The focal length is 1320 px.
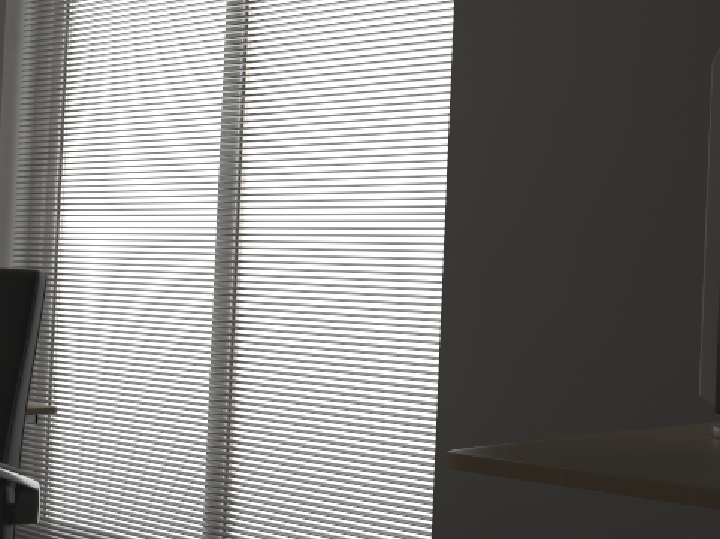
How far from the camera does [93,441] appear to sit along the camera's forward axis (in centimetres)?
459

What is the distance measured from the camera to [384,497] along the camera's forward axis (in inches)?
146

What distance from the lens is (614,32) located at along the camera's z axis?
10.1 feet

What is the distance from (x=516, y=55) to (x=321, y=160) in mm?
862

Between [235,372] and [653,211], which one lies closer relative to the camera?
[653,211]

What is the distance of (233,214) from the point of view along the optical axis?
3.99 meters

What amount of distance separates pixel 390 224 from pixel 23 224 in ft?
5.46

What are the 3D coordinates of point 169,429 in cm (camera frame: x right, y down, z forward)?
(-62, 52, 433)

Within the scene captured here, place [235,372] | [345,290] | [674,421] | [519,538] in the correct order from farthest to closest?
[235,372]
[345,290]
[519,538]
[674,421]

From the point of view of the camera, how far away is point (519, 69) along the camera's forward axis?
3.25 meters

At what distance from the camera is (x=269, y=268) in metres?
3.89

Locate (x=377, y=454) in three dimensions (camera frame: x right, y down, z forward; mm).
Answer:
(47, 504, 3602)

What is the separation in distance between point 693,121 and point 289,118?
133cm

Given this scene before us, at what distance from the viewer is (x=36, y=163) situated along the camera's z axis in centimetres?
480

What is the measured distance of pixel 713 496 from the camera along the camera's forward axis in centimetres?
105

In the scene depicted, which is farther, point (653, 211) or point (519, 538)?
point (519, 538)

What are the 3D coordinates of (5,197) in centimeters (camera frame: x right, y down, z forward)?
(-126, -25, 473)

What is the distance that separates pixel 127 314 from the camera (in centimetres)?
430

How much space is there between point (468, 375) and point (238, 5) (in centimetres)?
145

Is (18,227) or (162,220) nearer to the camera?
(162,220)

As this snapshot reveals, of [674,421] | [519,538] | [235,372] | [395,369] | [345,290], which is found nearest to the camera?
[674,421]

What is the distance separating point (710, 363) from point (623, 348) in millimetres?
1782

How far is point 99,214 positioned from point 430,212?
5.13 feet
